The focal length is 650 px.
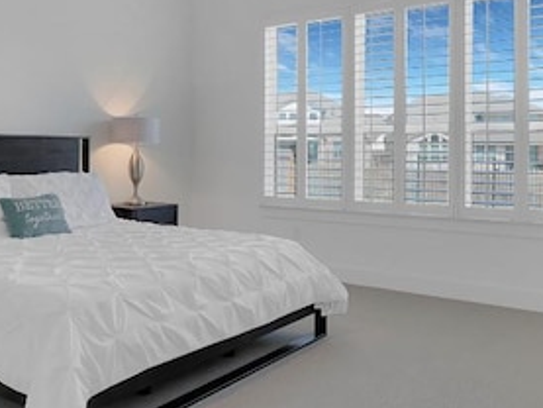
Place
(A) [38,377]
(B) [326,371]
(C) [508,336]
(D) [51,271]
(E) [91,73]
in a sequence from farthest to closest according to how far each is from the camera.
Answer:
1. (E) [91,73]
2. (C) [508,336]
3. (B) [326,371]
4. (D) [51,271]
5. (A) [38,377]

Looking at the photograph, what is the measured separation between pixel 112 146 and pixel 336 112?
2.00 metres

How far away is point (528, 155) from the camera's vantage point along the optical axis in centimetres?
489

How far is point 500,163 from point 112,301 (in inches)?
132

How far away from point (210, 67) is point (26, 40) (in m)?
2.06

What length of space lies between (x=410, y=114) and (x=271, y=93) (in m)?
1.37

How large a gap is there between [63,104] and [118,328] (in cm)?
304

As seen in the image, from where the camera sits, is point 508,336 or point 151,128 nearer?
point 508,336

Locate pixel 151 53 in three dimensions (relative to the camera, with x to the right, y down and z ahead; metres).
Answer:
(-1.14, -1.43, 6.00)

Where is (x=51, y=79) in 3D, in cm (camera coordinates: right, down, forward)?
(-178, -101, 502)

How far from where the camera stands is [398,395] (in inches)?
129

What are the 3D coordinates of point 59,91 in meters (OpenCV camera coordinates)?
(-1.74, -0.92, 5.10)

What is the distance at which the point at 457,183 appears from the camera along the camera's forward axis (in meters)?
5.17

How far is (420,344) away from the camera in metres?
4.08

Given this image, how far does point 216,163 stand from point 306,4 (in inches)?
69.2

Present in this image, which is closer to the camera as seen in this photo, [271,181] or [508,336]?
[508,336]

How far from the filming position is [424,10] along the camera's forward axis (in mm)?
5209

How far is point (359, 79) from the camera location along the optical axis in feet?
18.2

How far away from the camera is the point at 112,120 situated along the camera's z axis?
17.7ft

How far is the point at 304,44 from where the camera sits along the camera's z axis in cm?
580

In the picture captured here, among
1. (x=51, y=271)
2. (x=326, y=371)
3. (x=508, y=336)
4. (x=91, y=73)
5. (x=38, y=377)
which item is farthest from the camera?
(x=91, y=73)

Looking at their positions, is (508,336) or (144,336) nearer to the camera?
(144,336)

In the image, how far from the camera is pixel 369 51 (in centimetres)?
549
